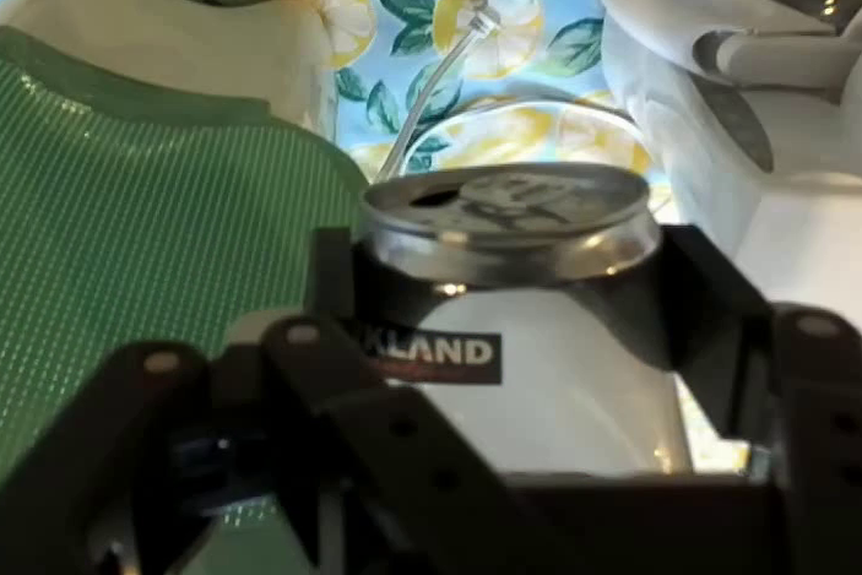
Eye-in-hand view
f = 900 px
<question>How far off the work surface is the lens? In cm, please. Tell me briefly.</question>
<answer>The camera is at 56.2 cm.</answer>
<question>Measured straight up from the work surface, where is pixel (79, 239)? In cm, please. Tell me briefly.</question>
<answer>It's 33.2 cm up.</answer>
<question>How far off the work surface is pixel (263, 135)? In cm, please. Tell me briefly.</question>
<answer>Its height is 25.8 cm.</answer>
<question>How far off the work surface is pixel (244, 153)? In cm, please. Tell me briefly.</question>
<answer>Its height is 27.3 cm.</answer>
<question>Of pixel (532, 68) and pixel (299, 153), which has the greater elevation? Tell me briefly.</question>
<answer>Pixel (299, 153) is higher.</answer>
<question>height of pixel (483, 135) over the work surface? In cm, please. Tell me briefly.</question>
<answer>Its height is 0.0 cm.</answer>
